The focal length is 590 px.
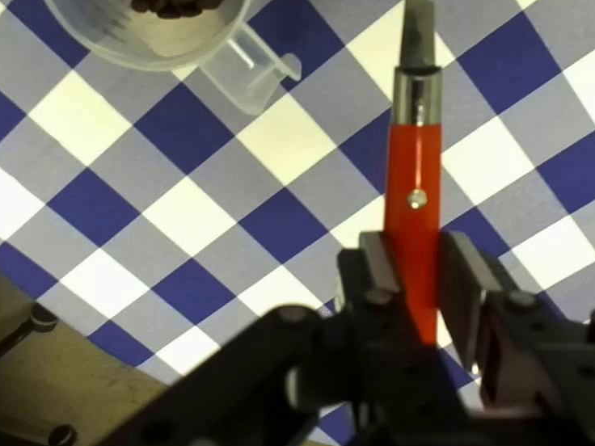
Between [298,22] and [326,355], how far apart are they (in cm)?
22.9

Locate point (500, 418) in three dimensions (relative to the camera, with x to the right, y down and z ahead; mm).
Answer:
(33, 32, 97)

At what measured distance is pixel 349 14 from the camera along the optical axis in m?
0.305

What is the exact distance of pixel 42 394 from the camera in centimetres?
131.6

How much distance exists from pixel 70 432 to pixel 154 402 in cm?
144.0

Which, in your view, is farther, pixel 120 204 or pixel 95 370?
pixel 95 370

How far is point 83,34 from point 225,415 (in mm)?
186

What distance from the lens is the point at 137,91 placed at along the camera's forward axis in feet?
1.084

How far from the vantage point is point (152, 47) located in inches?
11.07

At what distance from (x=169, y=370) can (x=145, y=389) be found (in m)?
0.931

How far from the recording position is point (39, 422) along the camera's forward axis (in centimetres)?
136.0

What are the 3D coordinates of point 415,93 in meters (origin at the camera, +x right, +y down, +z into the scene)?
(0.032, -0.036, 0.163)

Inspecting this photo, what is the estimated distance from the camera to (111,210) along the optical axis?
1.222ft

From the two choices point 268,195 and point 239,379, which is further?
point 268,195

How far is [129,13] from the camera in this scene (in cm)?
27.8

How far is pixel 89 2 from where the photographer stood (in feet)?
0.818

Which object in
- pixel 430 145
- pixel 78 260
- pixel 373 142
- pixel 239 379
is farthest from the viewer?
pixel 78 260
